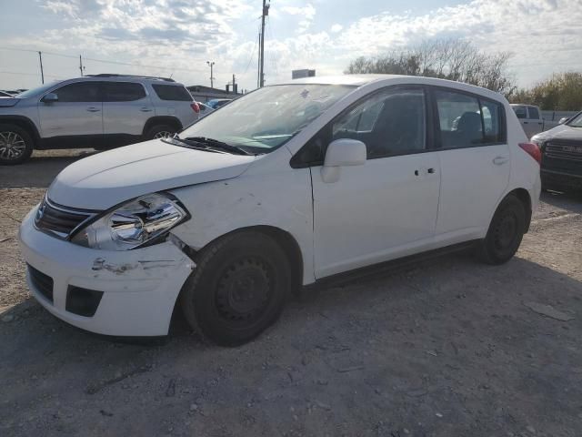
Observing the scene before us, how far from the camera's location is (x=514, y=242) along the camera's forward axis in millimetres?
4766

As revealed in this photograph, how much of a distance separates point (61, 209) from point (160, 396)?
1199 mm

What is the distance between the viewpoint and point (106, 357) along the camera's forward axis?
9.36ft

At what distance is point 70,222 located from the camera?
2631 mm

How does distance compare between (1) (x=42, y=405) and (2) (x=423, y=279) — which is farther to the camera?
(2) (x=423, y=279)

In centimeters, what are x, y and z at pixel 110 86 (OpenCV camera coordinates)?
(-393, -286, 1018)

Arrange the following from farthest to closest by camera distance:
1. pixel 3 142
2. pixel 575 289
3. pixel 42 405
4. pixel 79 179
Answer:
pixel 3 142 → pixel 575 289 → pixel 79 179 → pixel 42 405

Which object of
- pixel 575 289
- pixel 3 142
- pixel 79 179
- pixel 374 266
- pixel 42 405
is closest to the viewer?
pixel 42 405

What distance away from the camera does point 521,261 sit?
4922 millimetres

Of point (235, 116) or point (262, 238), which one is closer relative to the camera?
point (262, 238)

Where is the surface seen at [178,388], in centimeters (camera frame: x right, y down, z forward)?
(-62, 94, 258)

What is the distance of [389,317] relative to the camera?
3.52 metres

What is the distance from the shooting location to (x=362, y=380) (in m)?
2.74

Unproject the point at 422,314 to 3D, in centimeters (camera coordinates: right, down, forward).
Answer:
(101, 74, 360)

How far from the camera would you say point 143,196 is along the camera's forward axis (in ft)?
8.46

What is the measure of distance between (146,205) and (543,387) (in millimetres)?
2530

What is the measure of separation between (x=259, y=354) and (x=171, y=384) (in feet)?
1.89

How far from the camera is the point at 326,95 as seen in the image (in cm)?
346

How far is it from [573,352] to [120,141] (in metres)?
9.60

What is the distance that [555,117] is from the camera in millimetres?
28859

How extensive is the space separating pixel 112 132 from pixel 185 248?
28.0 ft

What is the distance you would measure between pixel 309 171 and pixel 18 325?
221 centimetres

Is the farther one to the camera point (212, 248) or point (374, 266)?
point (374, 266)
